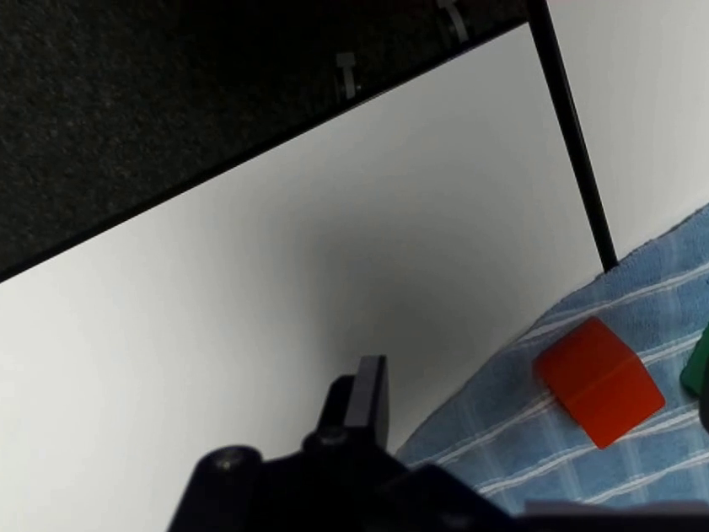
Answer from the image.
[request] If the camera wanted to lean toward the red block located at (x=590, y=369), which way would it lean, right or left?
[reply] right
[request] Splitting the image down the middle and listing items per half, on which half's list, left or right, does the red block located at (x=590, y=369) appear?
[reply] right
